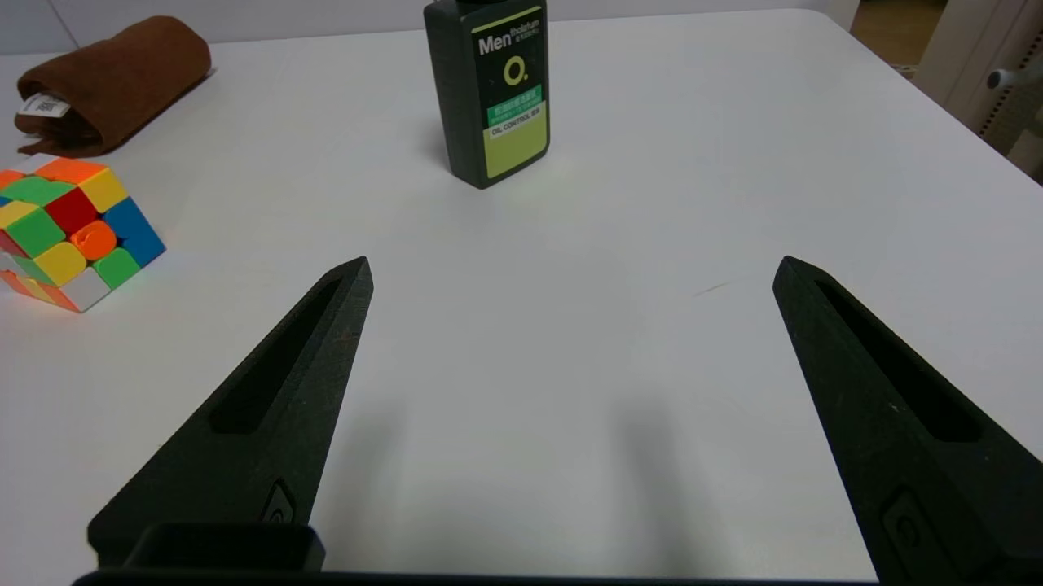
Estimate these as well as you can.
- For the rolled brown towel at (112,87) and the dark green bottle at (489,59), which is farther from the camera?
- the rolled brown towel
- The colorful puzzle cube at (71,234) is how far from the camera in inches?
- 10.2 inches
